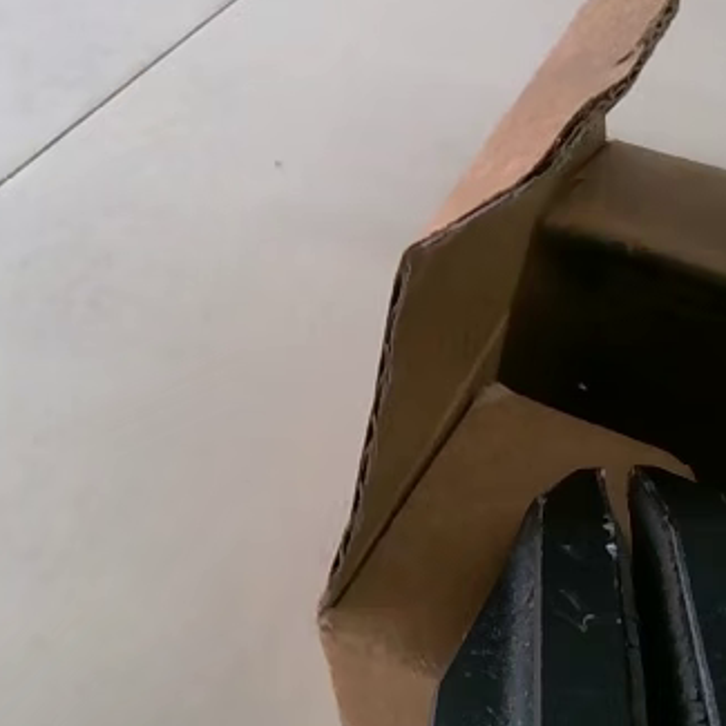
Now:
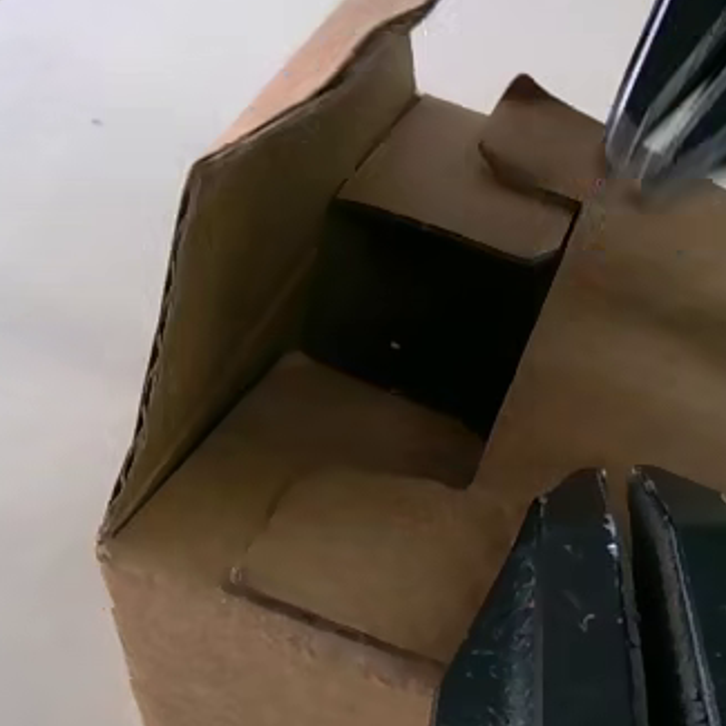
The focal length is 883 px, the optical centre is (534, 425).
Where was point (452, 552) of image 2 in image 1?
out of view
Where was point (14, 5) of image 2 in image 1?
[185, 47]
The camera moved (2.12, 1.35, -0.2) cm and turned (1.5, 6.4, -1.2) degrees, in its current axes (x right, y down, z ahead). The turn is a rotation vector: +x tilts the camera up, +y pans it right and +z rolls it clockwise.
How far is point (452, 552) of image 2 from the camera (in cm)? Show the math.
Match in image 1: out of view, so can't triangulate
Depth by eye: about 9.7 cm
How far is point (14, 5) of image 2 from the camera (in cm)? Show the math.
Match in image 1: (185, 47)
Lens distortion: too large to triangulate
Depth by eye: about 25.8 cm
